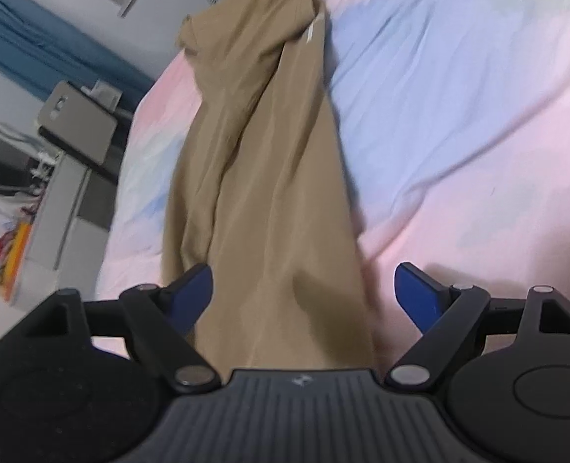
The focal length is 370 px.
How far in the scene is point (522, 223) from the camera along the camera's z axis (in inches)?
5.61

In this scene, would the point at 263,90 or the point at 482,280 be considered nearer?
the point at 482,280

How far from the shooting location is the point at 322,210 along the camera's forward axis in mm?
220

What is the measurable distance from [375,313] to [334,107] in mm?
159

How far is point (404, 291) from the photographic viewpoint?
12.5 centimetres

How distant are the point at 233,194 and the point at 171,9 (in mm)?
1724

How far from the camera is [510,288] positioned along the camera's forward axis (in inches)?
5.37

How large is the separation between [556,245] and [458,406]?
11.7 centimetres

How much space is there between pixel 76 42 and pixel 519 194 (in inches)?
84.48

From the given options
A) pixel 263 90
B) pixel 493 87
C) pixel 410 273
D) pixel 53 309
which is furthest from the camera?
pixel 263 90

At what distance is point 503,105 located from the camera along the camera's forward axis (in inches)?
6.61

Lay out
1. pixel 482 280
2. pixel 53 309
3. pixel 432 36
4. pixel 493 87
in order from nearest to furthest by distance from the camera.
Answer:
pixel 53 309 → pixel 482 280 → pixel 493 87 → pixel 432 36

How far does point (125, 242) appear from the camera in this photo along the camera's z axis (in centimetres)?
52.3

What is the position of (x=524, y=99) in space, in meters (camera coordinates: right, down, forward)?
(0.130, -0.068, 0.159)

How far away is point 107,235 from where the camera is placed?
1.36 m

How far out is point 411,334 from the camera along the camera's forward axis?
6.47 inches

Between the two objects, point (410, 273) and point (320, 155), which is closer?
point (410, 273)

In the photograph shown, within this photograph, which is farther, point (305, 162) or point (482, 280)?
point (305, 162)

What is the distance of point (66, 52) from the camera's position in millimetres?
1595

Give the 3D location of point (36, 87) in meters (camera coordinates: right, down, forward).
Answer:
(-1.512, -0.799, 1.717)

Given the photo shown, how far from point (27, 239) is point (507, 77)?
1441 mm

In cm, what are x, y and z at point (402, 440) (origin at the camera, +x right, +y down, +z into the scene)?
(1.7, 3.2, 4.7)

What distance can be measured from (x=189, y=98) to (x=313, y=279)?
432 millimetres
